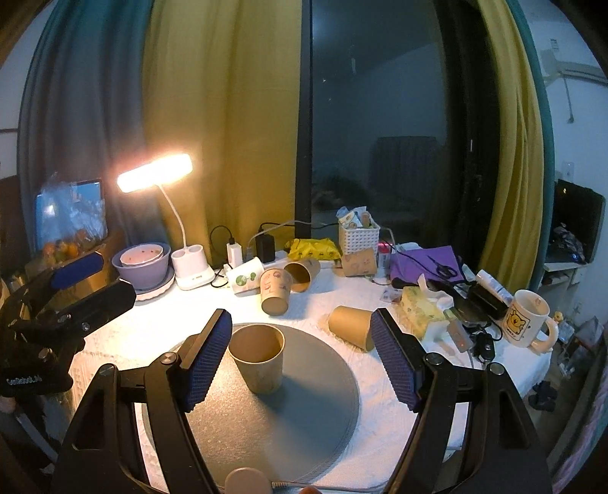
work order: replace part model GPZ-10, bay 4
Please tell me the depth of pixel 404,216 as seen from the camera.
=> about 95.4 centimeters
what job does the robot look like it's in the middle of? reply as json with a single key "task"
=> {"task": "picking up or arranging paper cups on a table"}
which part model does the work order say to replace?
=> GPZ-10
What's the depth to pixel 263,302?
=> about 43.1 centimeters
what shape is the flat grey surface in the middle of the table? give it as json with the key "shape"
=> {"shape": "round"}
In this image, which is closer: pixel 213,246 or pixel 437,97?
=> pixel 213,246
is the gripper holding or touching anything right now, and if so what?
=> it doesn't seem to be holding anything, the jaws are open.
Find the distance between the mat at 296,410 and the camera.
=> about 25.2 centimeters
